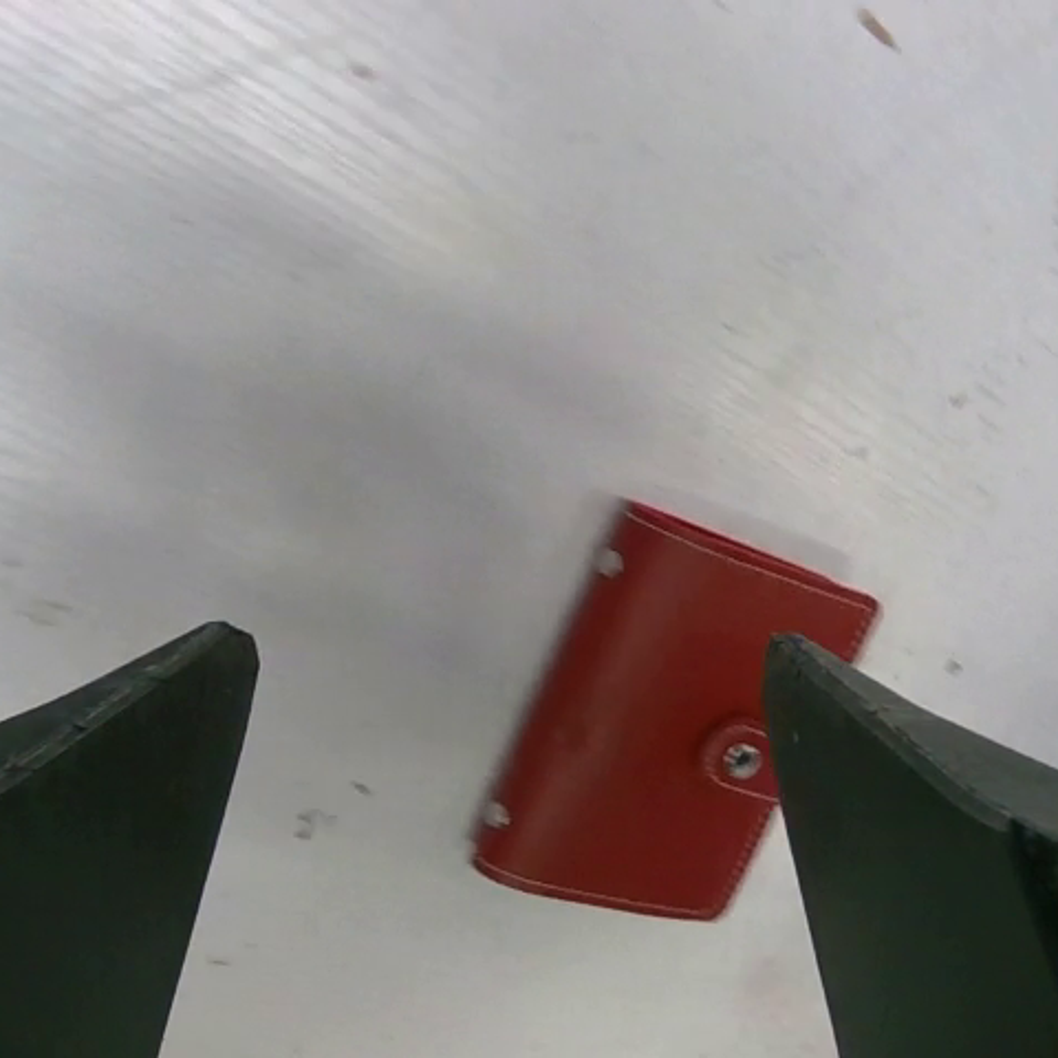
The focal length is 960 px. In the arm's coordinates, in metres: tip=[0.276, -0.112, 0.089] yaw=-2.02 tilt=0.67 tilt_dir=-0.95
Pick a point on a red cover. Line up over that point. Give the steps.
Red cover: at (633, 794)
Going straight down, the gripper lands at: (391, 510)
Gap right in the picture ≈ 0.057 m
Gap up in the picture ≈ -0.078 m
Picture right, in the arm's axes = (cos(yaw), sin(yaw)) = (cos(-2.02), sin(-2.02)) = (-0.434, -0.901)
Picture up, in the arm's axes = (-sin(yaw), cos(yaw)) = (0.901, -0.434)
Move = gap right * picture right + gap up * picture up = 0.057 * (-0.434, -0.901) + (-0.078) * (0.901, -0.434) = (-0.095, -0.018) m
Target = tip + move = (0.276, -0.112) + (-0.095, -0.018) = (0.181, -0.130) m
Length of the move = sqrt((-0.095)^2 + (-0.018)^2) = 0.097 m
Lined up already (within 0.02 m)? 0.097 >= 0.02, so no
